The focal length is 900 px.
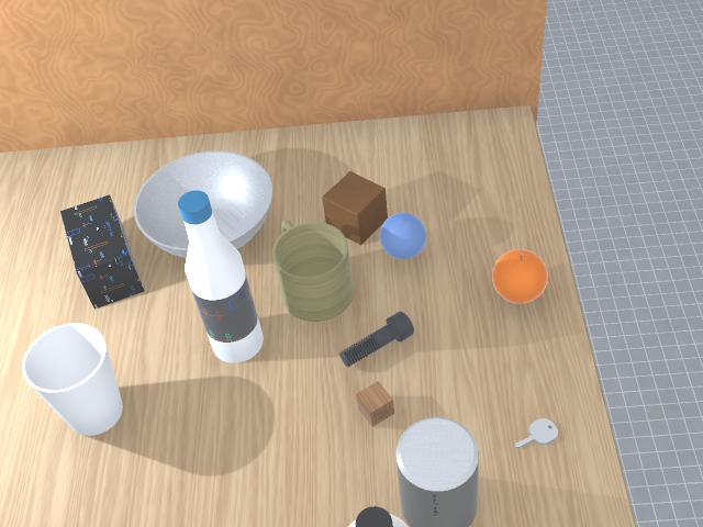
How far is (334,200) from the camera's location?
1.100 meters

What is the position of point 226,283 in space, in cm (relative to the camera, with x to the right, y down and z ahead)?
(-12.8, 2.1, 92.2)

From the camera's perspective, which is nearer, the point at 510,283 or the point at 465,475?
the point at 465,475

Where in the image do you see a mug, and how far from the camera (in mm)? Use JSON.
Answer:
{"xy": [312, 259], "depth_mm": 1093}

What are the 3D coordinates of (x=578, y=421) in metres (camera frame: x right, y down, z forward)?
(0.236, 0.164, 0.934)

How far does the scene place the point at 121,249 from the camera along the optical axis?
1.058m

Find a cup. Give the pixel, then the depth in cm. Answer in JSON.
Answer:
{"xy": [70, 366], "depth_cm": 97.7}

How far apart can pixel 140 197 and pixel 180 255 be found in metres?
0.108

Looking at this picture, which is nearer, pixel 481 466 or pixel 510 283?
pixel 481 466

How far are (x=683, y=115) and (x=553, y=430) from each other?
1.780m

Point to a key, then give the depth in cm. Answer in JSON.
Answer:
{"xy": [540, 433], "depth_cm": 92.4}

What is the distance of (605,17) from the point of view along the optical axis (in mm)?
2783

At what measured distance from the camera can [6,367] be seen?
104.8 centimetres

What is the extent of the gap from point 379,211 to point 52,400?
0.449m

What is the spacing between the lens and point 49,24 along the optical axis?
1.146 metres

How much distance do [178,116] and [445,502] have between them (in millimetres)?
707

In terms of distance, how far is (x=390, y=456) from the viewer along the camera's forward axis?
36.49 inches

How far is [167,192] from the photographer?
46.03 inches

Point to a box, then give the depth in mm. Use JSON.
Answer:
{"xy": [101, 251], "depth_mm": 1059}

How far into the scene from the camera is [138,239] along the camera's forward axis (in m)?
1.164

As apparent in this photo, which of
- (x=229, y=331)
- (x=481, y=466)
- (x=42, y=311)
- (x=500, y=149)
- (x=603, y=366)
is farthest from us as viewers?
(x=603, y=366)
